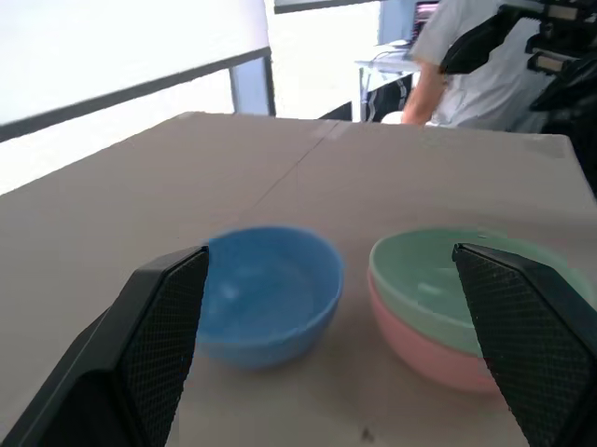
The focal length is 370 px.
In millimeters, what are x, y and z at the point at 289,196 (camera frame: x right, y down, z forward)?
(-13, -41, 501)

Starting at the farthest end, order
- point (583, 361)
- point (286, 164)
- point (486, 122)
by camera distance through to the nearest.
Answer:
point (486, 122), point (286, 164), point (583, 361)

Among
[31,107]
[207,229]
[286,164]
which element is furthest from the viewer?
[31,107]

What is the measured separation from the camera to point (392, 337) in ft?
0.83

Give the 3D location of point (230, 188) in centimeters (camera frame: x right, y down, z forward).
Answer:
(-10.0, -5.6, 53.6)

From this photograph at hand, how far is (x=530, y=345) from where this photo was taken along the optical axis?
0.07 metres

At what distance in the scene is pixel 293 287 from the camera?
0.33 meters

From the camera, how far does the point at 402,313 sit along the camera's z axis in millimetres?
229

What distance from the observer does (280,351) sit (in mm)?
250

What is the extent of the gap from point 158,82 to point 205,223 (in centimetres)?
70.1

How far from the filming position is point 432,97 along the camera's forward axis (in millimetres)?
938

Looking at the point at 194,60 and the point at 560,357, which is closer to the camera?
the point at 560,357

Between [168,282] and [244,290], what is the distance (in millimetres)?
266

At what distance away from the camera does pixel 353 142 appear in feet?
2.14

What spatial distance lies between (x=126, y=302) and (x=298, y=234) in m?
0.26

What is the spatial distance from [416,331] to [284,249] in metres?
0.15

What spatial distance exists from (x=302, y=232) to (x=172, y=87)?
89.3cm

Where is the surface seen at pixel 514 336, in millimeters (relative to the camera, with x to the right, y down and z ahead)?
(45, 23, 76)

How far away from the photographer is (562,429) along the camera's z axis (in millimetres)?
63

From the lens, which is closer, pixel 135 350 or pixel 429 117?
pixel 135 350

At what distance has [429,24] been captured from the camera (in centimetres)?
95.0

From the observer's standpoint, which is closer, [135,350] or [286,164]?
[135,350]

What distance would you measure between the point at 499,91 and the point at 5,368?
42.41 inches
